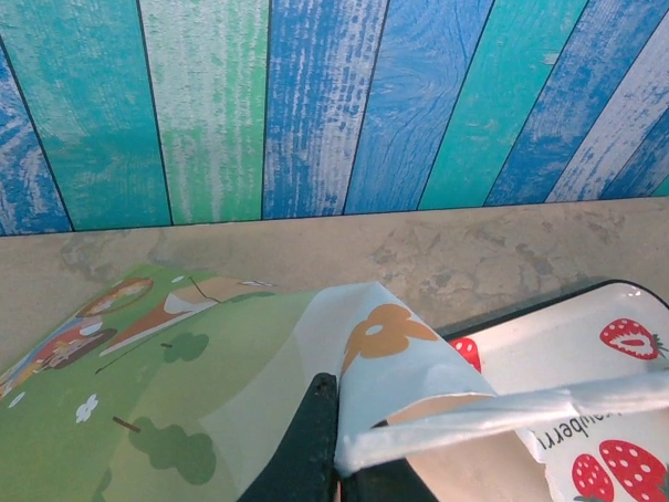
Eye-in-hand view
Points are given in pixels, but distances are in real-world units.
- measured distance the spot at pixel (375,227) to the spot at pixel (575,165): 0.28 m.
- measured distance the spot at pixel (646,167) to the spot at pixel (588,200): 0.08 m.
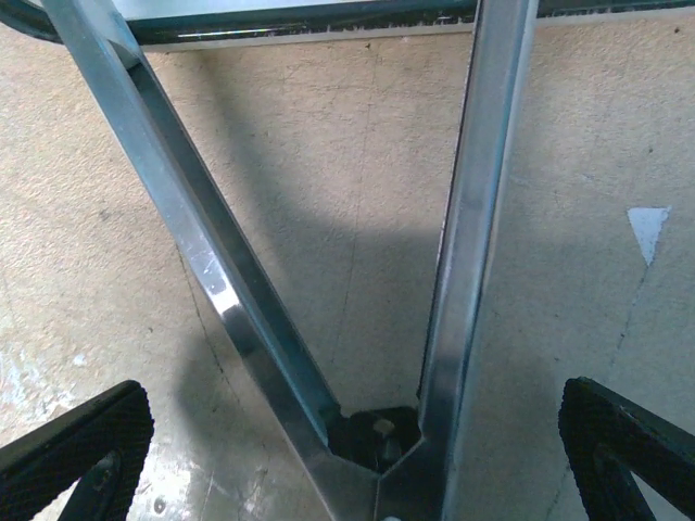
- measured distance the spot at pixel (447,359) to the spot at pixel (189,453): 0.07 m.
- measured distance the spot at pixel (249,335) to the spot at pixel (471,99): 0.06 m.
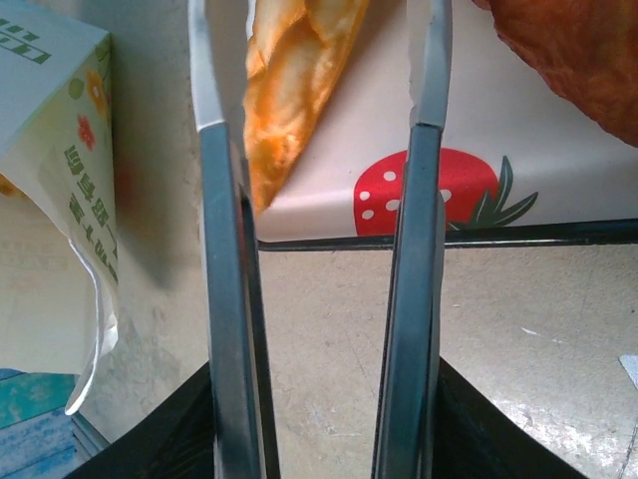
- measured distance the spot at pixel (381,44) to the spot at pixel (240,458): 0.17 m.
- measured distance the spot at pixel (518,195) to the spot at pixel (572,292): 0.04 m.
